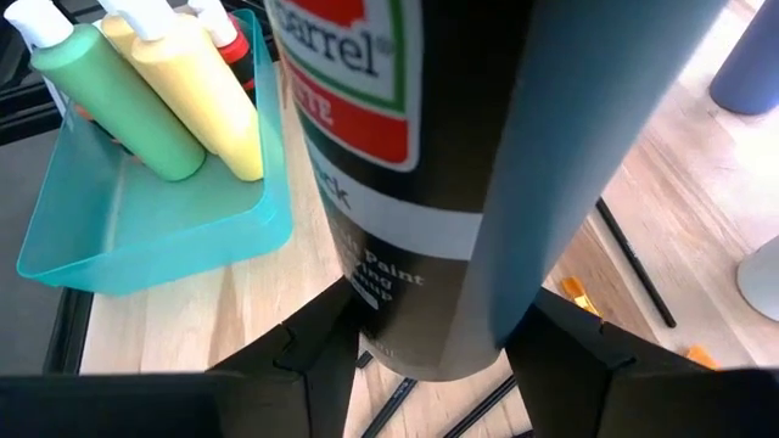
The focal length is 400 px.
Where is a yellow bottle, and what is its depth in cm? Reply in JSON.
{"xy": [179, 65], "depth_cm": 26.1}
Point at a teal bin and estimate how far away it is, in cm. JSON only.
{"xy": [128, 231], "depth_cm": 36.1}
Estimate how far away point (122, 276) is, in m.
0.30
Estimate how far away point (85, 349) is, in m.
0.31
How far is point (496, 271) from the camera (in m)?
0.06
